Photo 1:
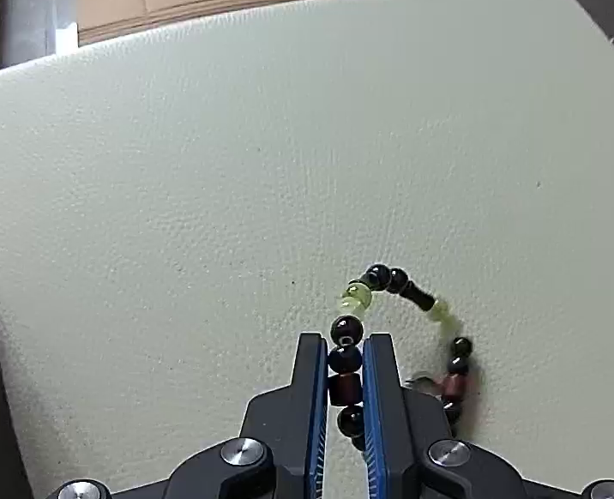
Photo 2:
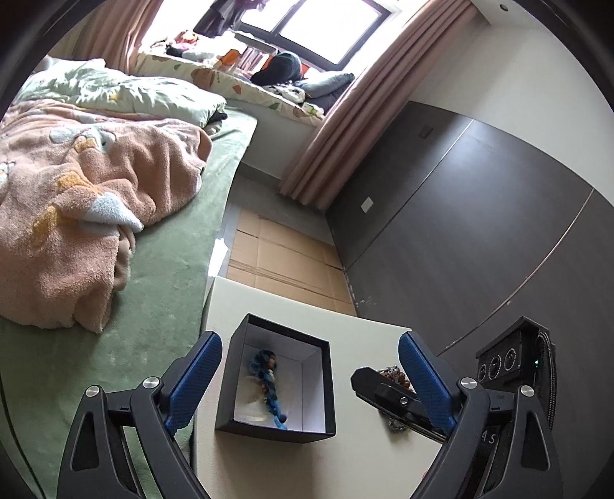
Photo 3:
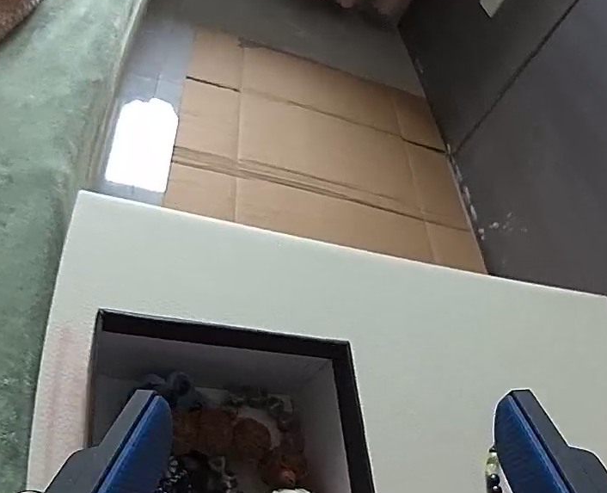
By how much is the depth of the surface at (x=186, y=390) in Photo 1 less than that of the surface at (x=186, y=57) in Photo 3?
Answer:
988 millimetres.
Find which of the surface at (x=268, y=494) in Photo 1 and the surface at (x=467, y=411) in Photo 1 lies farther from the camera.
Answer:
The surface at (x=467, y=411) in Photo 1.
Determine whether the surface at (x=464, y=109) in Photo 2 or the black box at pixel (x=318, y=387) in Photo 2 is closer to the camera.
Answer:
The black box at pixel (x=318, y=387) in Photo 2.
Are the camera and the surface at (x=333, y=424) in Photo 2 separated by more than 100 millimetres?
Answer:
Yes.
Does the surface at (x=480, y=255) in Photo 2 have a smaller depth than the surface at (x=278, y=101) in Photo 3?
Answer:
Yes.
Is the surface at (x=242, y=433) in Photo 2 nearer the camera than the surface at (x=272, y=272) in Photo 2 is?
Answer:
Yes.
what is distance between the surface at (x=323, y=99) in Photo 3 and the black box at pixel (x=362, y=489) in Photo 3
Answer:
About 1159 millimetres.
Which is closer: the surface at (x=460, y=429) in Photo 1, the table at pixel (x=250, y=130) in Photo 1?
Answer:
The surface at (x=460, y=429) in Photo 1.
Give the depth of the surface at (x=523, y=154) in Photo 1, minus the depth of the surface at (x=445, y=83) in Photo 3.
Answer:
-1178 millimetres.
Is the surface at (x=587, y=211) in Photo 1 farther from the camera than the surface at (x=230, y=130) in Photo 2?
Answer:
No.
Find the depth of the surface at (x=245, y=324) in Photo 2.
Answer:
About 221 millimetres.
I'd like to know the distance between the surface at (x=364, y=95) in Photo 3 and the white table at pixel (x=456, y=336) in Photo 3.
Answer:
About 1107 millimetres.
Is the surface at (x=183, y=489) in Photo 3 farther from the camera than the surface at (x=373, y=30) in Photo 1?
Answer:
No.
